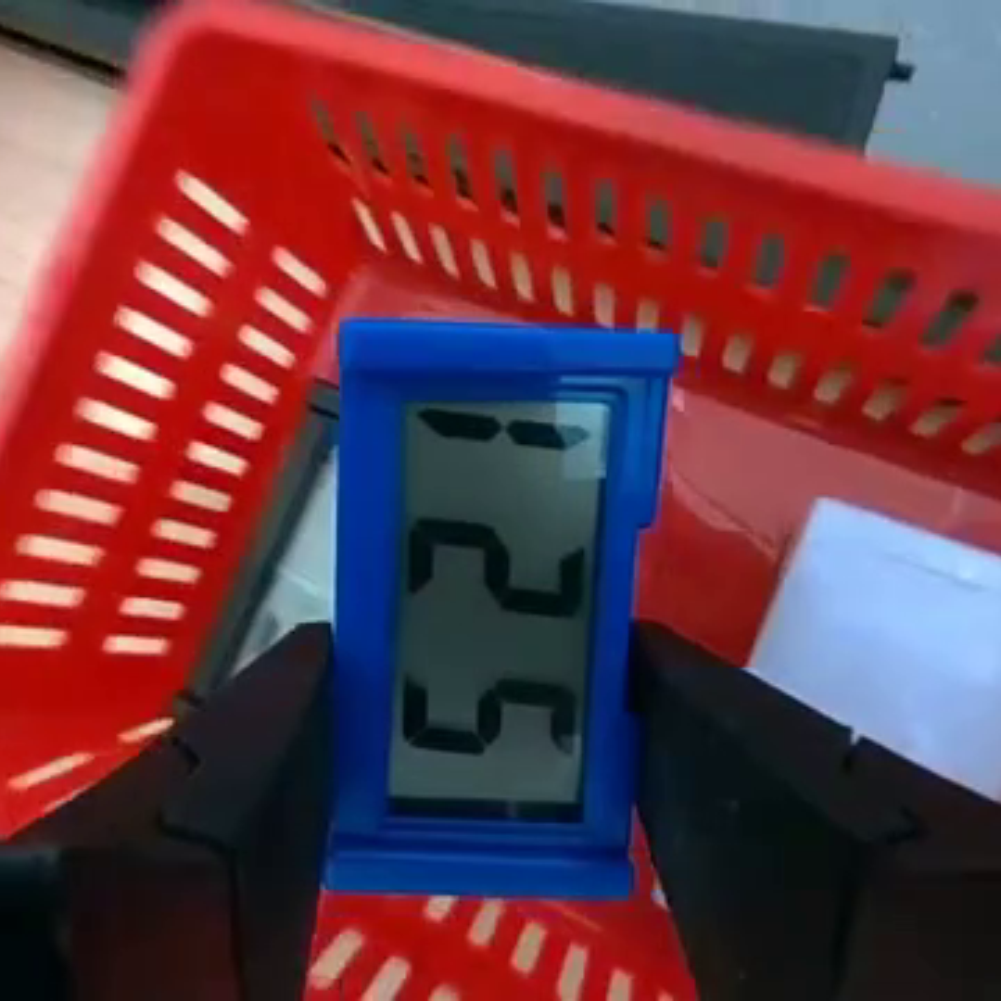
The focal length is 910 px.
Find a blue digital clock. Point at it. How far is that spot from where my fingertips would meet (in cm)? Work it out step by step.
Where the fingertips would meet: pixel (477, 657), depth ~ 10.9 cm
Blue digital clock: pixel (501, 627), depth ~ 9.3 cm
Forward = object depth - fingertip depth = 9.3 - 10.9 = -1.6 cm
Right of the fingertips ~ 0.1 cm
Down from the fingertips ~ -0.6 cm
Total distance = sqrt(forward**2 + right**2 + down**2) = sqrt((-1.6)**2 + 0.1**2 + (-0.6)**2) = 1.7 cm
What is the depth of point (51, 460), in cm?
12.4
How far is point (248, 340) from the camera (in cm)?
15.6
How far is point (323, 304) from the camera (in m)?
0.16
